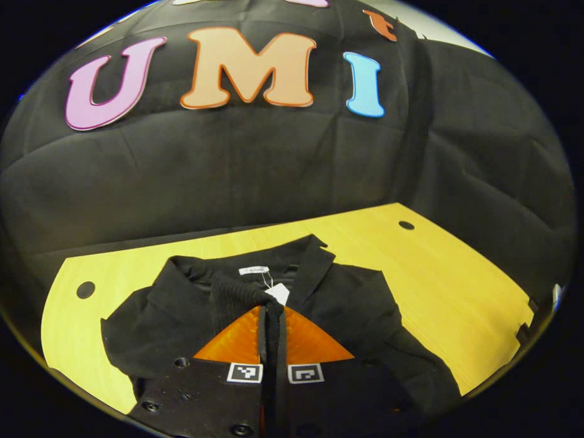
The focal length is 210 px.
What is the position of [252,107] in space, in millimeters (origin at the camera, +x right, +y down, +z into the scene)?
(-88, -302, 401)

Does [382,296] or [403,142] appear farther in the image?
[403,142]

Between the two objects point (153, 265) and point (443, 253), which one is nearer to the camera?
point (153, 265)

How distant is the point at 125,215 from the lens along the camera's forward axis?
1.205 feet

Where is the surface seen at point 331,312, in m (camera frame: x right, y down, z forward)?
(0.058, 0.147, 0.247)

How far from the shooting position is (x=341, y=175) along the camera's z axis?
0.57m

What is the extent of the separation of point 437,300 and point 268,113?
586mm

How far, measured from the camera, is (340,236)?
1.556ft

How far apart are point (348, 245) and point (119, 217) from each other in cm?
56.6

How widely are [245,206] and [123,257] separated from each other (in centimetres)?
34.3

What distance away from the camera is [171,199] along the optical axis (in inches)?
16.45

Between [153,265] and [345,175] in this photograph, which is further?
[345,175]

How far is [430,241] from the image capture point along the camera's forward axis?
1.530 feet

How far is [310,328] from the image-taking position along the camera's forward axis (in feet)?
0.35

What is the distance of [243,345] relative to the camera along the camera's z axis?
0.08 metres

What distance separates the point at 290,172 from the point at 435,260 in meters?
0.45

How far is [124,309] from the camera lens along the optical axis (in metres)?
0.19
